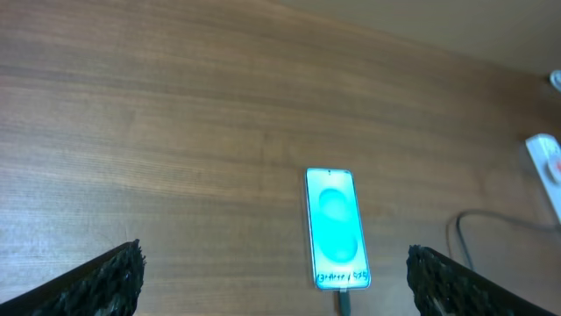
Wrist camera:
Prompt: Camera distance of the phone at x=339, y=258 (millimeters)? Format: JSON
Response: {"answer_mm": 335}

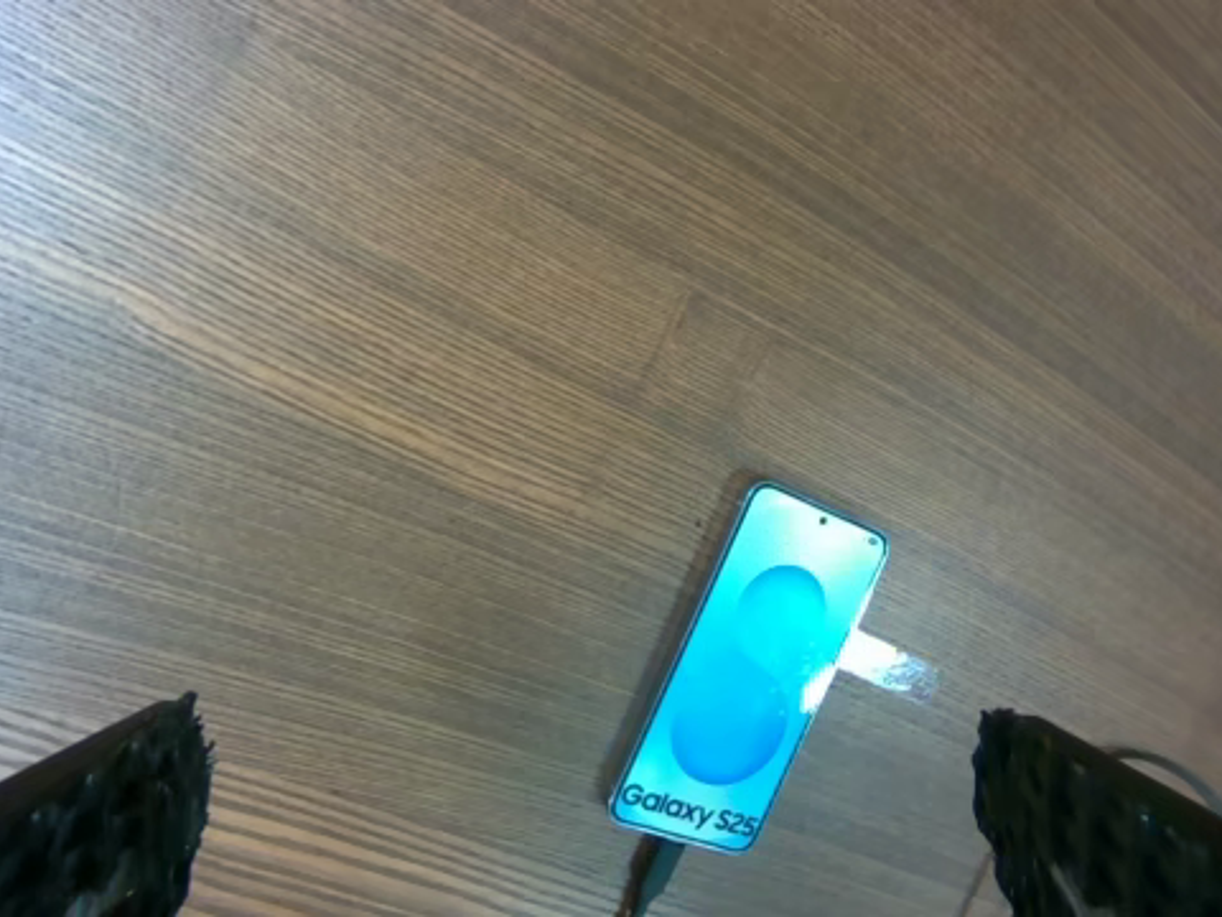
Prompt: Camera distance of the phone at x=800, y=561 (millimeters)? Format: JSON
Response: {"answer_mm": 329}

